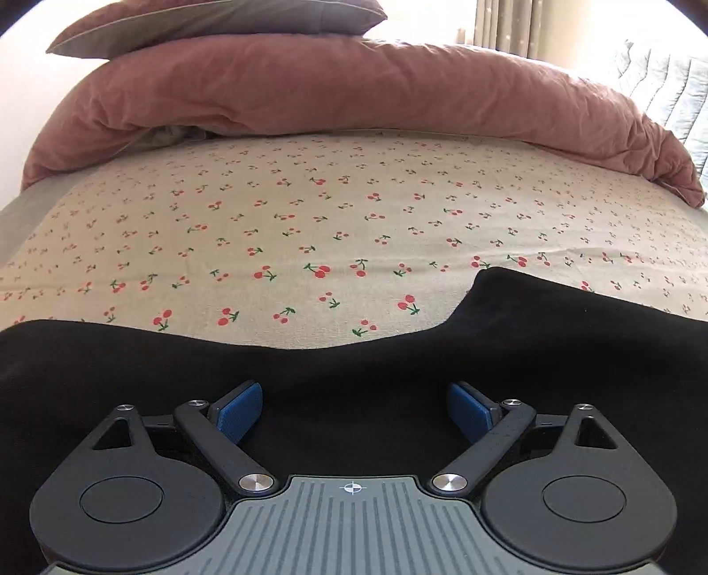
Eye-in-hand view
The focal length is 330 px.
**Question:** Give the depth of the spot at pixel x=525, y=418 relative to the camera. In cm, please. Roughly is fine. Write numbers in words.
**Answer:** Nine centimetres.

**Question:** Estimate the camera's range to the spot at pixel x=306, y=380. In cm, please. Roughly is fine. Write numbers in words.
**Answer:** Thirteen centimetres.

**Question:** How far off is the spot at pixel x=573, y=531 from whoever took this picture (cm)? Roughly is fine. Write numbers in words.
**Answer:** Four centimetres.

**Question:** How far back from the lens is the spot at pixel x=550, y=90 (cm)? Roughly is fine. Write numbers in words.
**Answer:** Forty-five centimetres.

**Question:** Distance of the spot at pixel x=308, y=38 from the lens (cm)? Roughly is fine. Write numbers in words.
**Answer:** Thirty-nine centimetres.

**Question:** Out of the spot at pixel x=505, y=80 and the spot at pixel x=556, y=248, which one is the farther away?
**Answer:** The spot at pixel x=505, y=80.

